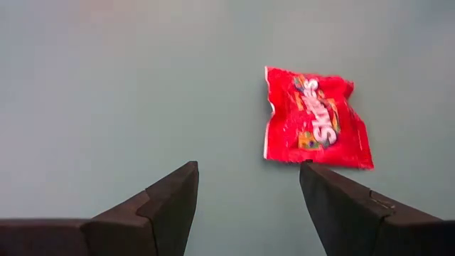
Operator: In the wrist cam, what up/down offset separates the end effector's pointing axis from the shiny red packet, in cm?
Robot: up: 0.6 centimetres
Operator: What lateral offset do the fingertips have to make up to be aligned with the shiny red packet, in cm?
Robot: right: 4.5 centimetres
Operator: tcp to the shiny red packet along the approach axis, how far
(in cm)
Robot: 4.1 centimetres
